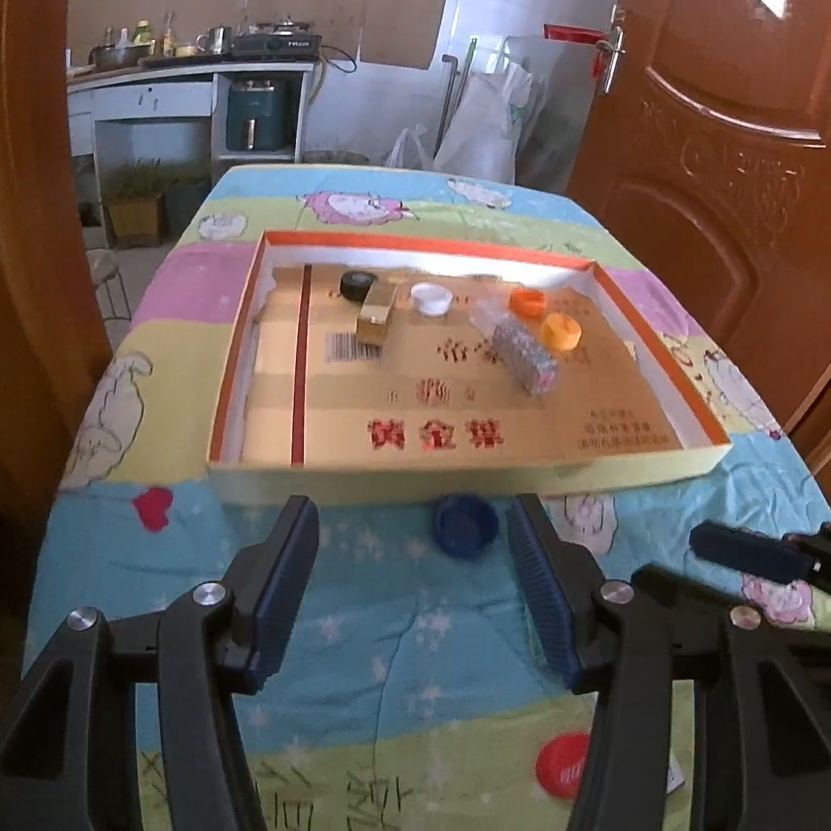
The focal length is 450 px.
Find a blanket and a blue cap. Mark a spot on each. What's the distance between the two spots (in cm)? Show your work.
Blanket: pixel (392, 640), depth: about 16.5 cm
Blue cap: pixel (467, 523), depth: about 20.4 cm
Offset across the image: about 5.2 cm
Depth offset = 20.4 - 16.5 = 3.9 cm
Distance = sqrt(offset across the image^2 + depth offset^2) = sqrt(5.2^2 + 3.9^2) = 6.5 cm
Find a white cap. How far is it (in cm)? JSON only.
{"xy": [430, 298], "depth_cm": 32.3}
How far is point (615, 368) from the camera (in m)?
0.320
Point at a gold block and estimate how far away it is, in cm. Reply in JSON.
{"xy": [375, 319], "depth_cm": 27.5}
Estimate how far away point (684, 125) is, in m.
0.654
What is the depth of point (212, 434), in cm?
18.4
